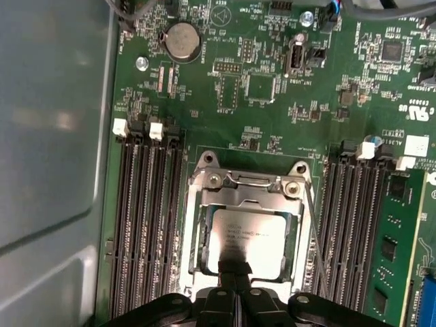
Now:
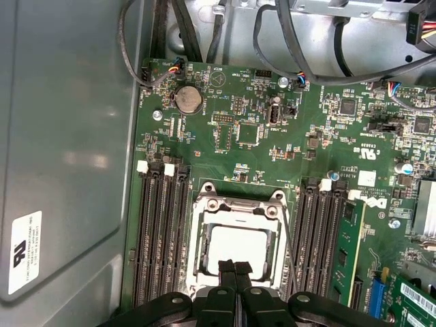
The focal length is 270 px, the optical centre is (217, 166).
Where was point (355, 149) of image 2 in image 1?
[401, 107]
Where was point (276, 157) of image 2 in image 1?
[297, 117]
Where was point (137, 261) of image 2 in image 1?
[115, 255]
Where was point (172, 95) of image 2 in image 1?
[160, 34]
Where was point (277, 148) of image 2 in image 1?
[299, 106]
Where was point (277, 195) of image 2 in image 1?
[299, 167]
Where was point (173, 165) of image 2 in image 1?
[161, 125]
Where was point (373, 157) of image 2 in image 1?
[425, 118]
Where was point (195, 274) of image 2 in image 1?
[192, 273]
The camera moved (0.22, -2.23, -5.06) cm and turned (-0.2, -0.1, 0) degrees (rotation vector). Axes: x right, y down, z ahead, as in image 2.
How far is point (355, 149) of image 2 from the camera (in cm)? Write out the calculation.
Match in image 1: (401, 107)
Lens distortion: small
With the camera's turn undone = (401, 107) rotated by (0.2, 0.1, 0) degrees = (402, 106)
Parallax in x = 402 - 355 = 47 px
Pixels from centre = 402 - 217 = 185 px
Depth = (focal length * move right - pixels from centre * move ahead) / parallax = (270 * 0.22 - 185 * (-5.06)) / 47 = (59.4 - (-936.1)) / 47 = 995.5 / 47 = 21.2 cm
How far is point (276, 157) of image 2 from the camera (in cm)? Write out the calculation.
Match in image 1: (297, 117)
Lens distortion: small
With the camera's turn undone = (297, 117) rotated by (0.2, 0.1, 0) degrees = (298, 116)
Parallax in y = 116 - 157 = -41 px
Pixels from centre = 116 - 166 = -50 px
Depth = (focal length * move down - pixels from centre * move ahead) / parallax = (270 * (-2.23) - (-50) * (-5.06)) / (-41) = (-602.1 - 253) / (-41) = -855.1 / (-41) = 20.9 cm
